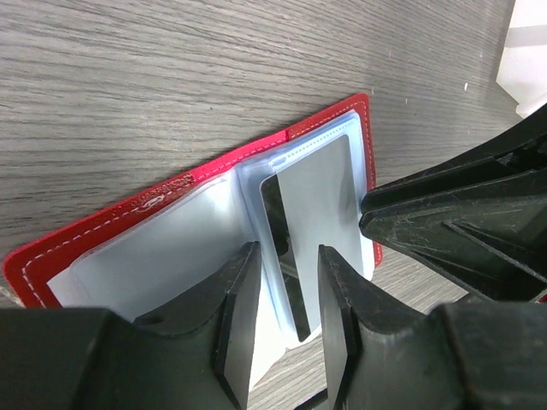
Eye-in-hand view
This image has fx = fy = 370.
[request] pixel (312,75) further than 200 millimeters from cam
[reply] no
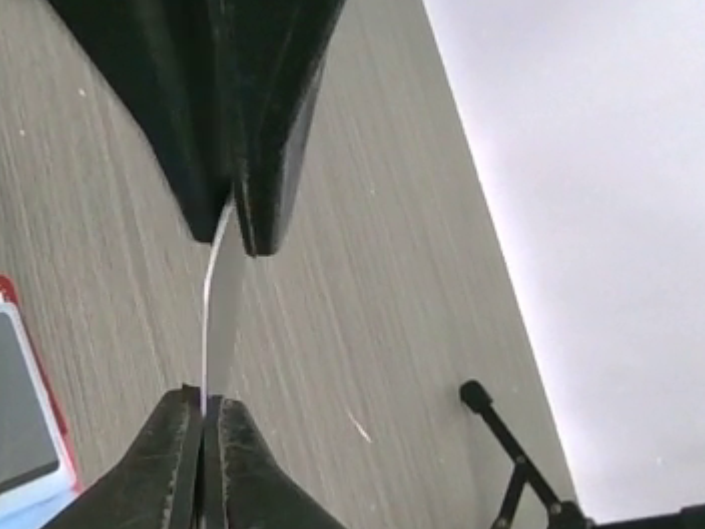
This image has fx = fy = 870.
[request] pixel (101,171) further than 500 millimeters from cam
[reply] no
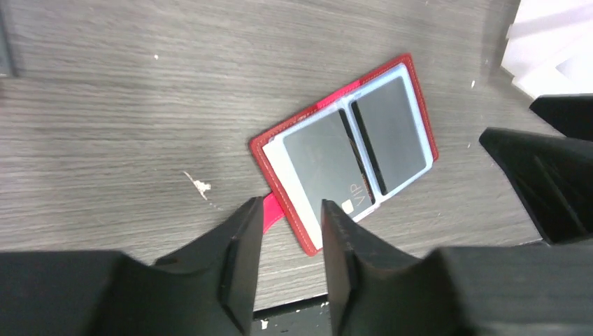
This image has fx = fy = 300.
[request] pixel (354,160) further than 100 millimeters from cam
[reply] yes
